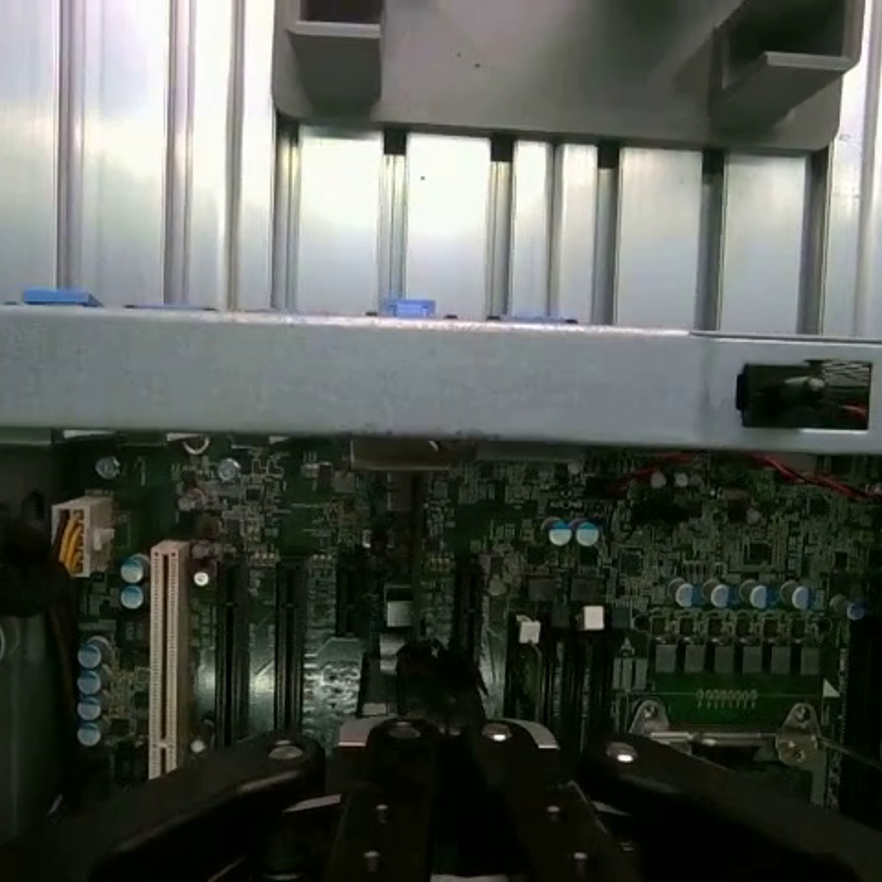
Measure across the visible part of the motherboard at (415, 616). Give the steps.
Real size ≈ 27.3 cm
Edge pixels: (80, 610), (850, 626)
Size in the image = √((850 − 80)² + (626 − 610)²) = 770 px
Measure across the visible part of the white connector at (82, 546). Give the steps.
Real size ≈ 2.5 cm
Edge pixels: (82, 497), (82, 576)
Size in the image = 576 − 497 = 79 px
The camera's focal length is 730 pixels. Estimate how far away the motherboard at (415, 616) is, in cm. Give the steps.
Distance = focal length × real size ÷ size in the image = 730 × 27.3 ÷ 770 = 25.9 cm
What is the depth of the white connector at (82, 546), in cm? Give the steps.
Distance = focal length × real size ÷ size in the image = 730 × 2.5 ÷ 79 = 23.1 cm
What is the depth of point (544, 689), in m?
0.254
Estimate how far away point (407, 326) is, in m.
0.100
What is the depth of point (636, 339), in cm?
10.1
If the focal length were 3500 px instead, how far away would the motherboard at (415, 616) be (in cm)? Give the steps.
Distance = focal length × real size ÷ size in the image = 3500 × 27.3 ÷ 770 = 124.1 cm
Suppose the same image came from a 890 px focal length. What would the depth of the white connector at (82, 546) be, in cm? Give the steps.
Distance = focal length × real size ÷ size in the image = 890 × 2.5 ÷ 79 = 28.2 cm
